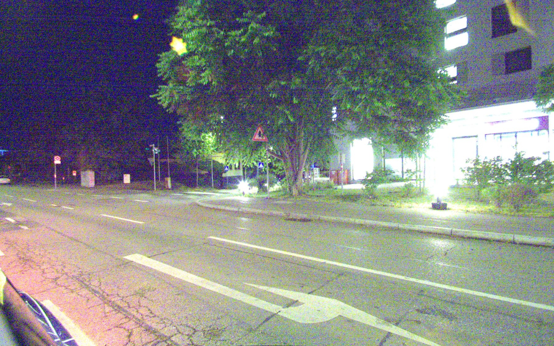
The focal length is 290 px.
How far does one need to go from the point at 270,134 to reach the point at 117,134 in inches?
973

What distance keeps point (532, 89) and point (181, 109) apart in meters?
18.5

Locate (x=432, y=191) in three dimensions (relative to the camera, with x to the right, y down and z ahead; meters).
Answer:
(7.56, 0.87, 13.62)

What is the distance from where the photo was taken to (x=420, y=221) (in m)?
7.09

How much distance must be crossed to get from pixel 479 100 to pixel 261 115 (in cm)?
1437

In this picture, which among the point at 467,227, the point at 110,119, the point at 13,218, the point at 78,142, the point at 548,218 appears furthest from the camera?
the point at 110,119

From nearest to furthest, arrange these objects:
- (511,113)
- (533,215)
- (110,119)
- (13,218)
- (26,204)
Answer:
(533,215) < (13,218) < (26,204) < (511,113) < (110,119)

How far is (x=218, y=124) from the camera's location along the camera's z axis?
1189 cm

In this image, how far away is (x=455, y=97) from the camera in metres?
9.13

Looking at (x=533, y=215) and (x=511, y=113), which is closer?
(x=533, y=215)

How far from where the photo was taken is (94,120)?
32781 mm

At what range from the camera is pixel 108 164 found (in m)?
29.3

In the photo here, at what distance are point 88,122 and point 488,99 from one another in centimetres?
3486

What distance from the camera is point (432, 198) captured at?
1084 cm

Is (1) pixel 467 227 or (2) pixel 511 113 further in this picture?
(2) pixel 511 113

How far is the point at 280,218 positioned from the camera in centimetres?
884

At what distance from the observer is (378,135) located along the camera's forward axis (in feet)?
42.6

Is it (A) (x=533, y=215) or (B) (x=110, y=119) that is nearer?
(A) (x=533, y=215)

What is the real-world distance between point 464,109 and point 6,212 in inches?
878

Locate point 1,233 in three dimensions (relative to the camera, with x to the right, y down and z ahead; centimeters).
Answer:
(-688, 151, 728)

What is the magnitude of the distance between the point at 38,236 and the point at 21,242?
531 millimetres

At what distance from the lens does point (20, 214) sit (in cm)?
1081

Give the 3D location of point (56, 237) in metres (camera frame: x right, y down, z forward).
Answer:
(-5.00, 1.48, 6.67)
